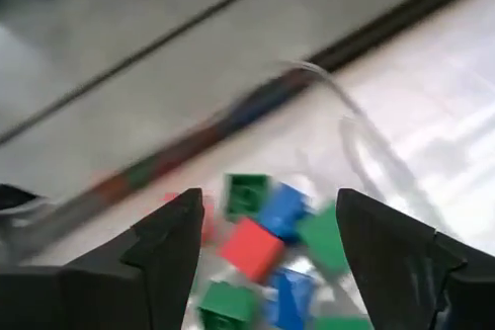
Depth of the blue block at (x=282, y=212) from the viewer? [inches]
8.3 inches
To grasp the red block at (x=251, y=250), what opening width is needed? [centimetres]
3.1 centimetres
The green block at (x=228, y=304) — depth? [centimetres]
19.6 centimetres
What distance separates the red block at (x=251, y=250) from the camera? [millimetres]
205 millimetres
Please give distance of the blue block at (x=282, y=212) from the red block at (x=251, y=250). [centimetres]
3.2 centimetres
